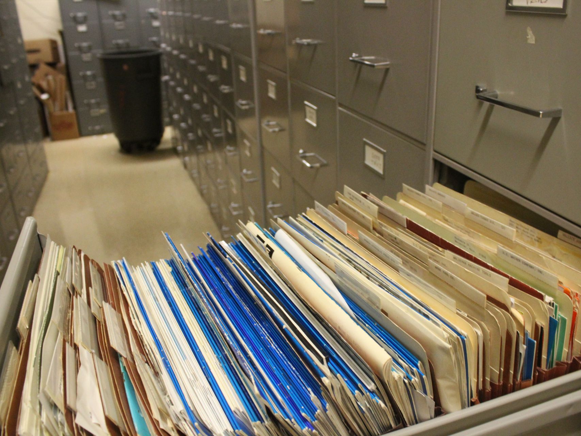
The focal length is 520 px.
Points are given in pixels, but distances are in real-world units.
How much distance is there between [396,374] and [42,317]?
18.1 inches

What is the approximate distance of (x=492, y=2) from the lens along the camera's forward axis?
2.64 feet

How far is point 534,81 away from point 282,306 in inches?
19.2

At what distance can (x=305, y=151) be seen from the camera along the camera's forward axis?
1802mm

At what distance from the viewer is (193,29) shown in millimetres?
3484

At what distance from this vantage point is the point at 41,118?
19.3 ft

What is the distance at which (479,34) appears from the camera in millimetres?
847

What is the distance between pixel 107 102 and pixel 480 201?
5.07 m

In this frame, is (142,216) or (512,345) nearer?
(512,345)

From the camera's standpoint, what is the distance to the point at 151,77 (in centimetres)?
505

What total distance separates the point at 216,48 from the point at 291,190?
1.29 m

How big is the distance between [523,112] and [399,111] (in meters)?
0.40

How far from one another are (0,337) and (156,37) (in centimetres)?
586

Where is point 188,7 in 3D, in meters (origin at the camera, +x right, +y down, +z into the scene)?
(-0.69, -1.41, 3.51)

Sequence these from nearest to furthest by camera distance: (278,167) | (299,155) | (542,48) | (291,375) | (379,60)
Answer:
(291,375)
(542,48)
(379,60)
(299,155)
(278,167)

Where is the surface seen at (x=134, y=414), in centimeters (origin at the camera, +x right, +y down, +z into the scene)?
(-17, 22, 58)

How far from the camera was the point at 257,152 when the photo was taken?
2.44 meters

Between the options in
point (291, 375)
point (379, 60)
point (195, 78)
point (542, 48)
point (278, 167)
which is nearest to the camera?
point (291, 375)

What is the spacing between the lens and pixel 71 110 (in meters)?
5.93

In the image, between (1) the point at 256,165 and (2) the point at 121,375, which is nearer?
(2) the point at 121,375

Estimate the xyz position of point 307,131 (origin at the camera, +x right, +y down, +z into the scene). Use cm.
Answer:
(6, -29, 175)

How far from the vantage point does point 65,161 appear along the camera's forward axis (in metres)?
5.17

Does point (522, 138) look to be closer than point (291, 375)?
No
